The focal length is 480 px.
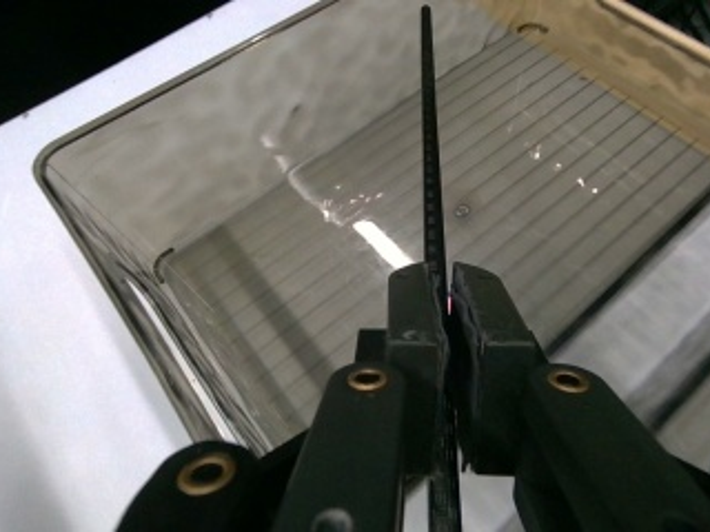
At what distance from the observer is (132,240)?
0.701 feet

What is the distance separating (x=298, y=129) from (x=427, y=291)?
16.1cm

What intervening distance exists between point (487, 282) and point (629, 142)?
0.619 ft

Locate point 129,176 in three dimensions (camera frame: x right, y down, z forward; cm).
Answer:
(-8.7, -3.5, 19.4)

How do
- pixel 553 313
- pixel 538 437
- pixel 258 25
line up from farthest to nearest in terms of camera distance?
1. pixel 258 25
2. pixel 553 313
3. pixel 538 437

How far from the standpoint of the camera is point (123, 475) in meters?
0.193

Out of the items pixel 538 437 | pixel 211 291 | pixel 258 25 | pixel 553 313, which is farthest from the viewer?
pixel 258 25

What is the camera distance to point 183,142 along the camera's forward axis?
0.199 meters

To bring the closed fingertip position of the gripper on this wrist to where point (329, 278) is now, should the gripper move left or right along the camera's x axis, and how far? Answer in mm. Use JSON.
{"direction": "left", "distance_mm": 28}

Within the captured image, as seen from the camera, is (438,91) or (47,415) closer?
(47,415)

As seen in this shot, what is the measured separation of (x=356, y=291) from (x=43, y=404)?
0.140 m

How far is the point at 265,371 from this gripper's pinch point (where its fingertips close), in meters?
0.113

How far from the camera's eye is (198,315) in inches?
8.64

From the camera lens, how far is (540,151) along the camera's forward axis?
0.770 ft

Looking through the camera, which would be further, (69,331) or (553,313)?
(69,331)

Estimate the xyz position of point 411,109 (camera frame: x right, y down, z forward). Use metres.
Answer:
(0.031, -0.084, 0.256)

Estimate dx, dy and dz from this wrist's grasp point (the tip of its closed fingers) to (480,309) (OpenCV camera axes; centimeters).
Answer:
(0.5, 0.1, -3.0)

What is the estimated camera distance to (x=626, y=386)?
0.585 ft

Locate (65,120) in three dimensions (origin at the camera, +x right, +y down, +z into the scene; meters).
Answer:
(-0.166, -0.084, 0.289)

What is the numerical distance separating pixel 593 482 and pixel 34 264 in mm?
268

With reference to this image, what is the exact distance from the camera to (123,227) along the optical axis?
20.6cm

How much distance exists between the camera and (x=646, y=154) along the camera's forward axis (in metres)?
0.226

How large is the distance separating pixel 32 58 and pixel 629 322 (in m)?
0.376

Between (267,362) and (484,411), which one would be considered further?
(267,362)

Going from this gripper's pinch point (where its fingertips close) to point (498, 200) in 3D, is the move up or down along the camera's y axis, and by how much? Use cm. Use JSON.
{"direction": "up", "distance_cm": 3.8}

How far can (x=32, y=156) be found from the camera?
0.279 m

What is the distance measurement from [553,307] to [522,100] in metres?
0.118
